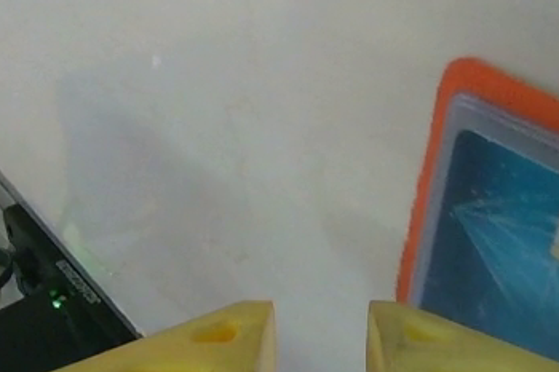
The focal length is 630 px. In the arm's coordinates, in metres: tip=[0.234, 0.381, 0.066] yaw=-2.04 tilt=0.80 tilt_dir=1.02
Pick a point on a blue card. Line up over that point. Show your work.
Blue card: at (543, 264)
Where the gripper would land: (484, 215)
Offset right in the picture ≈ 0.013 m
Offset up in the picture ≈ -0.004 m
Picture right, in the arm's axes = (cos(yaw), sin(yaw)) = (cos(-2.04), sin(-2.04)) = (-0.452, -0.892)
Picture up, in the arm's axes = (-sin(yaw), cos(yaw)) = (0.892, -0.452)
Move = offset right × picture right + offset up × picture up = 0.013 × (-0.452, -0.892) + (-0.004) × (0.892, -0.452) = (-0.009, -0.010) m
Goal = tip + move = (0.234, 0.381) + (-0.009, -0.010) = (0.225, 0.371) m
Distance to move = √((-0.009)² + (-0.010)²) = 0.013 m
Lined up to begin with (within 0.02 m)? 0.013 < 0.02, so yes
